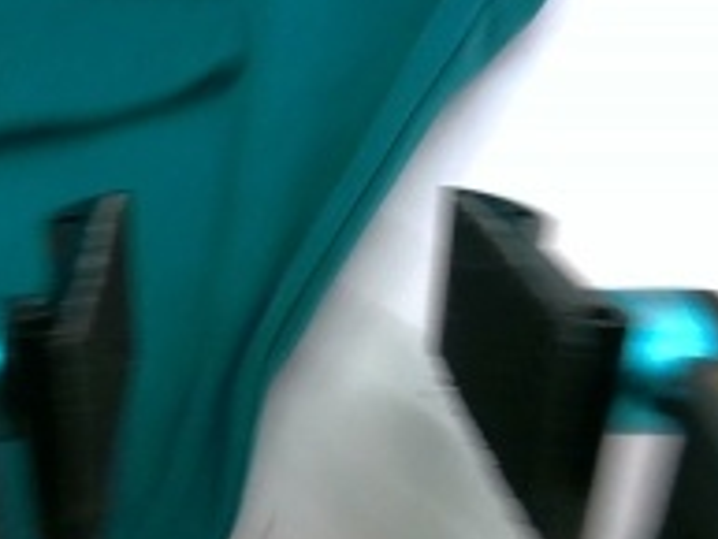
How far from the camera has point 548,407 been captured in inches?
3.32

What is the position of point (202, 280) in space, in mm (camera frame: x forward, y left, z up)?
(163, 32, -2)

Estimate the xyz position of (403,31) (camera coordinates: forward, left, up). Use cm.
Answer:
(17.9, -0.9, 5.1)

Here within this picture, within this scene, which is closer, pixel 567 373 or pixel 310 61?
pixel 567 373

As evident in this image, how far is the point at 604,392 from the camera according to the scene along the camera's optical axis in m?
0.09

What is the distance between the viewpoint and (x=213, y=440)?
0.16 m

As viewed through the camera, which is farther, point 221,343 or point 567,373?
point 221,343

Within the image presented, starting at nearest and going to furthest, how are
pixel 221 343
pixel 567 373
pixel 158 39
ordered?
pixel 567 373, pixel 221 343, pixel 158 39

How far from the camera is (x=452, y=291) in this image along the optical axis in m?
0.11

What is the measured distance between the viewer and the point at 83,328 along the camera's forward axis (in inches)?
3.07

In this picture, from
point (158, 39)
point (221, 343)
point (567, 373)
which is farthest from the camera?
point (158, 39)

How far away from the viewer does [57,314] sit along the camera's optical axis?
80 millimetres

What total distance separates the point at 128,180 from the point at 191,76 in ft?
0.09

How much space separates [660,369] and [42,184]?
0.13 m

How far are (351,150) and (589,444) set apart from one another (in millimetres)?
93

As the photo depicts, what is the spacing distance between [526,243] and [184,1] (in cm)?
12.1

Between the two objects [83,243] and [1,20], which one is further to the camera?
[1,20]

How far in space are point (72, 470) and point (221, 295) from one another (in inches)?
3.19

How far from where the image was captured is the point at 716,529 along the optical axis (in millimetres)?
69

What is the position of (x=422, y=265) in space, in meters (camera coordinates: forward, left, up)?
(0.173, -0.012, 0.001)

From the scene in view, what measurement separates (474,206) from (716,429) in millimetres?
44

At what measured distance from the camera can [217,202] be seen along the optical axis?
0.547 feet

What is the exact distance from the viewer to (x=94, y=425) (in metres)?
0.09
